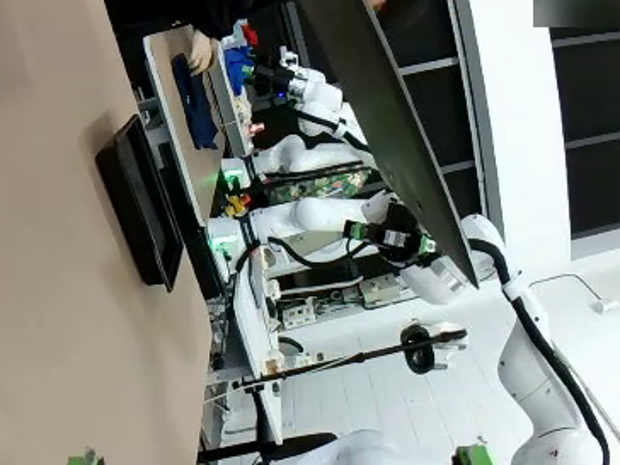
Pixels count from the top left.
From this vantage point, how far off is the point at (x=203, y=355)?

roughly 89 centimeters

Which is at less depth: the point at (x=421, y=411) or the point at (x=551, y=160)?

the point at (x=421, y=411)

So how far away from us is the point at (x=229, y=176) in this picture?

roughly 257 centimeters

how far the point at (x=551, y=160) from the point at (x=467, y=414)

roughly 220 centimeters

